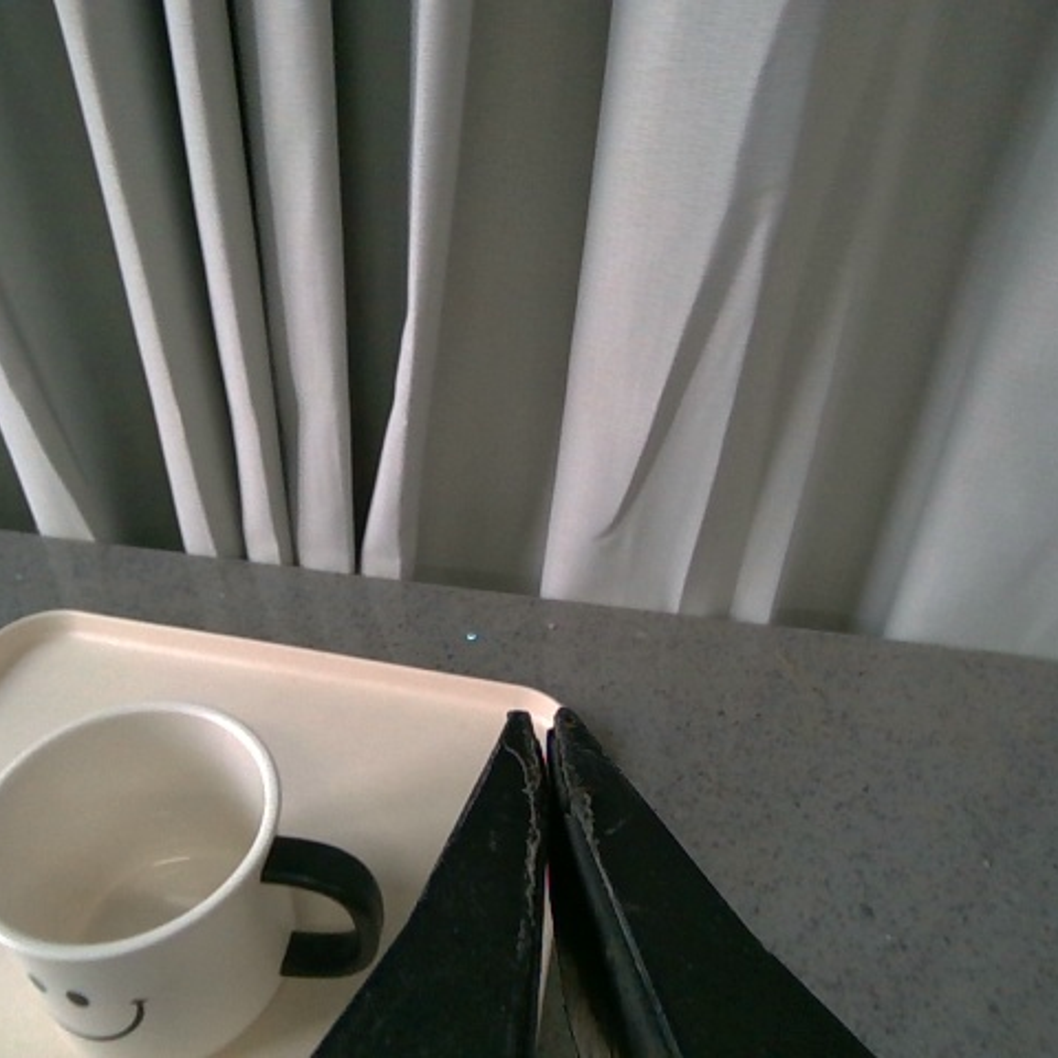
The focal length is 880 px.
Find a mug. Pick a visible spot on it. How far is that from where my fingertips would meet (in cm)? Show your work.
Where the fingertips would meet: pixel (541, 736), depth ≈ 10.0 cm
Mug: pixel (131, 869), depth ≈ 34.2 cm
Forward = object depth - fingertip depth = 34.2 - 10.0 = 24.2 cm
Right of the fingertips ≈ -14.2 cm
Down from the fingertips ≈ 10.7 cm
Straight-line distance = √(forward² + right² + down²) = √(24.2² + (-14.2)² + 10.7²) = 30.0 cm
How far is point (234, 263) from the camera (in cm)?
40.0
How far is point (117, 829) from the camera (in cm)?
32.2
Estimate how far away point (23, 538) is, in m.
0.54
